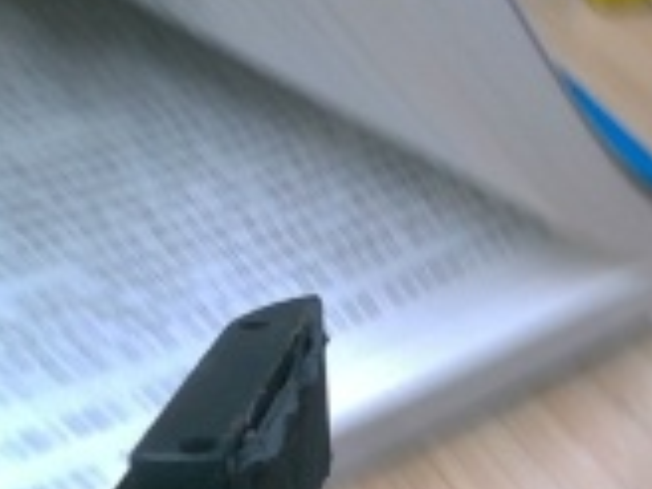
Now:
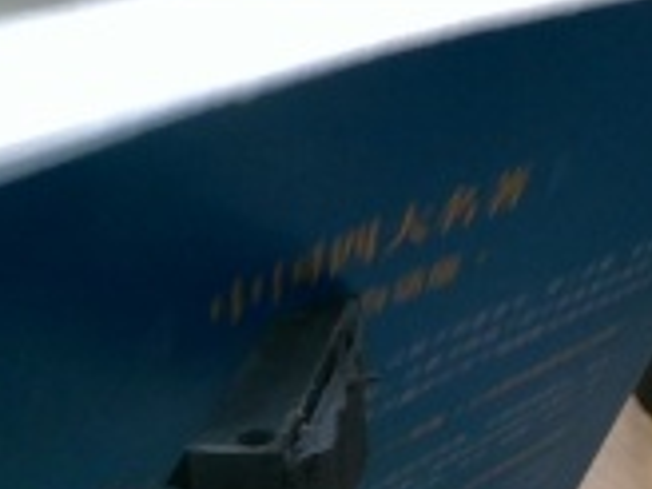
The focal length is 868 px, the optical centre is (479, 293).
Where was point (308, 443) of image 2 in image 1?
on the gripper
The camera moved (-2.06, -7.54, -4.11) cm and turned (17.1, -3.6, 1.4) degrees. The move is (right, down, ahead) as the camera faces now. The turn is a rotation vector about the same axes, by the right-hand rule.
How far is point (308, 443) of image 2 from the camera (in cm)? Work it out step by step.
In image 1: it moves with the camera, so can't triangulate
Depth ≈ 7.5 cm
